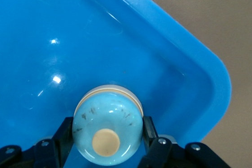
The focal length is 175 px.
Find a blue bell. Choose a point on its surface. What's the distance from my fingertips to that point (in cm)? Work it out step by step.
Where the fingertips would meet: pixel (108, 124), depth ≈ 16.4 cm
Blue bell: pixel (108, 127), depth ≈ 12.7 cm
Ahead = object depth - fingertip depth = 12.7 - 16.4 = -3.7 cm
Right of the fingertips ≈ 0.2 cm
Down from the fingertips ≈ -1.1 cm
Total distance = √(ahead² + right² + down²) = √((-3.7)² + 0.2² + (-1.1)²) = 3.9 cm
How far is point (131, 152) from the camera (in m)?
0.132
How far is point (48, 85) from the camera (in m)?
0.164
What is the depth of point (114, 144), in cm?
12.3
